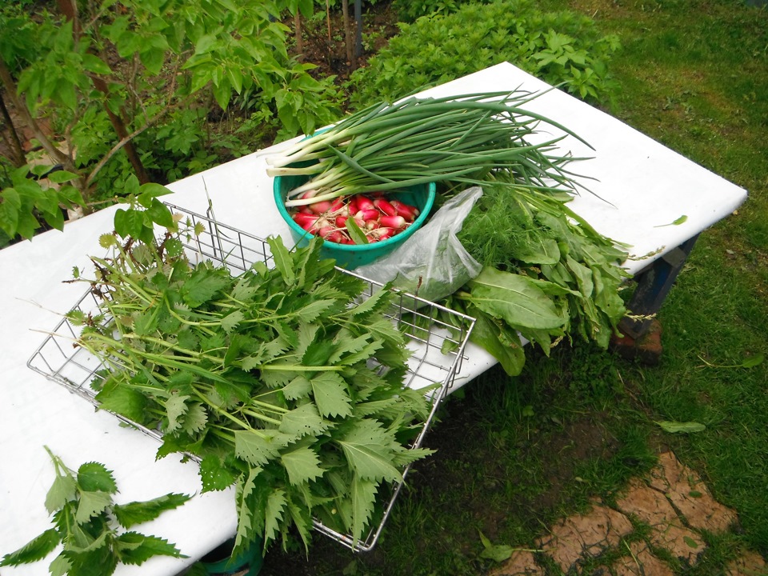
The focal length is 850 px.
| viewer distance to the bunch of radishes @ (362, 213) | 119.7 centimeters |
| depth reading for the stack of harvested greens @ (258, 380) | 100.4 centimeters |
| range the green bucket @ (356, 250) to the green onion @ (426, 148) | 20.2 centimeters |
| Euclidean the stack of harvested greens @ (258, 380)–the clear plastic wrap @ (431, 254) | 29.3 centimeters |
| the green onion depth estimate | 122.4 centimeters |
| real distance the bunch of radishes @ (362, 213) to the surface at (62, 67) | 45.9 centimeters |
| front-most of the surface at (62, 67), the surface at (0, 486) | the surface at (0, 486) |
